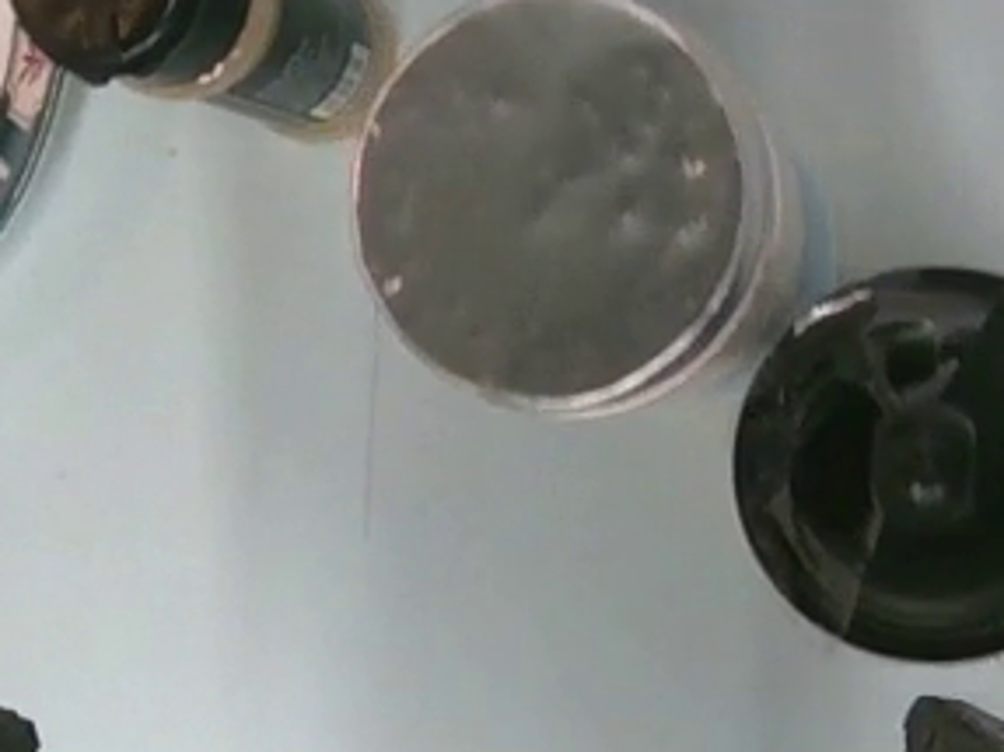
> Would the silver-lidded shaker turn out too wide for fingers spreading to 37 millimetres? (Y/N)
Y
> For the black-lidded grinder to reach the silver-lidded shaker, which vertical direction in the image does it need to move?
up
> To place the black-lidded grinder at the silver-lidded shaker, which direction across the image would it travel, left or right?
left
